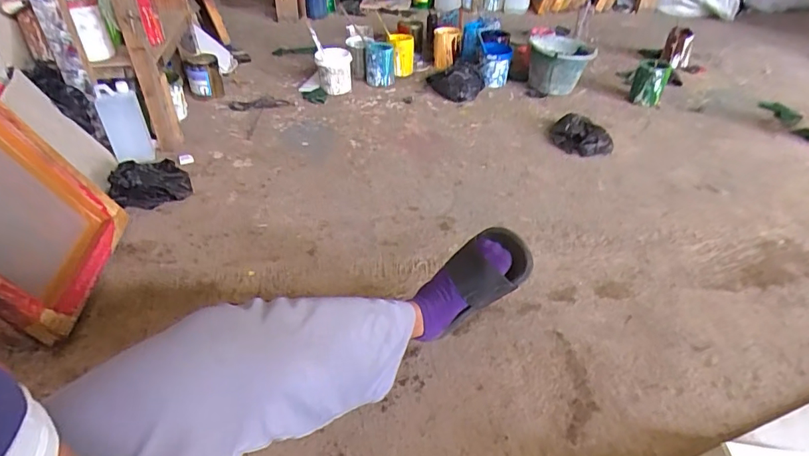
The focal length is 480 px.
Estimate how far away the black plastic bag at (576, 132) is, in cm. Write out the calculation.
Opposite edges: (554, 122), (610, 153)
Physical span ≈ 19.3 cm
Span in pixels = √((610 - 554)² + (153 - 122)²) = 64 px
Distance = focal length × physical span / span in pixels = 480 × 19.3 / 64 = 144.8 cm
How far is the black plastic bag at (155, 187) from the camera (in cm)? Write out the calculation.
Opposite edges: (108, 192), (192, 187)
Physical span ≈ 21.4 cm
Span in pixels = √((192 - 108)² + (192 - 187)²) = 84 px
Distance = focal length × physical span / span in pixels = 480 × 21.4 / 84 = 122.3 cm
